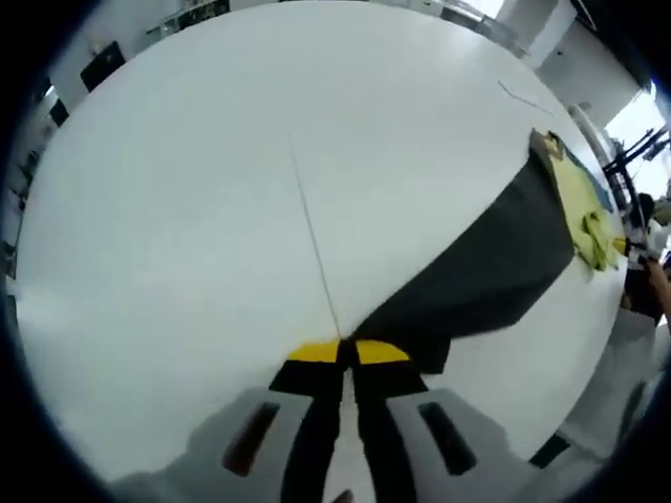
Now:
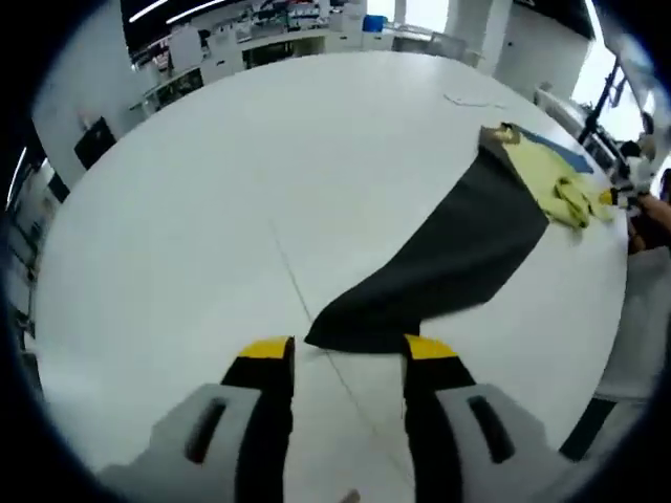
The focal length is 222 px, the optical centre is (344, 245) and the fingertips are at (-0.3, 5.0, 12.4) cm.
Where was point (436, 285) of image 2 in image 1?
[474, 299]
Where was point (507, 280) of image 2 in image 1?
[531, 306]
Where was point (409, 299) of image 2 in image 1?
[446, 310]
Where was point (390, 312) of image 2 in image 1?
[425, 324]
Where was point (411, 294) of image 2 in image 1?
[450, 307]
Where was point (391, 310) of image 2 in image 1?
[428, 321]
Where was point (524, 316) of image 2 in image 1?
[533, 350]
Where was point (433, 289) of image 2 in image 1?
[470, 304]
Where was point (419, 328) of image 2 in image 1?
[450, 345]
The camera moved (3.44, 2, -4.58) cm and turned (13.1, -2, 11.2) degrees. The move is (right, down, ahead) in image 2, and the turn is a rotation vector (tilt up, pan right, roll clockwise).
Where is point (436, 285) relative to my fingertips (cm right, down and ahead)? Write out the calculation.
Same point in image 1: (474, 299)
Lens distortion: too large to triangulate
Depth by eye ~ 17.4 cm
Right of the camera ~ 7.8 cm
Down from the camera ~ 3.4 cm
From the fingertips = (right, down, depth) - fingertips = (7.8, 3.4, 17.4) - (-0.3, 5.0, 12.4) = (8.1, -1.6, 5.0) cm
Between the fingers? no
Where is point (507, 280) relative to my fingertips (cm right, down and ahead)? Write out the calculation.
Same point in image 1: (531, 306)
Lens distortion: too large to triangulate
Depth by eye ~ 17.8 cm
Right of the camera ~ 16.6 cm
Down from the camera ~ 3.5 cm
From the fingertips = (right, down, depth) - fingertips = (16.6, 3.5, 17.8) - (-0.3, 5.0, 12.4) = (16.9, -1.5, 5.4) cm
Between the fingers? no
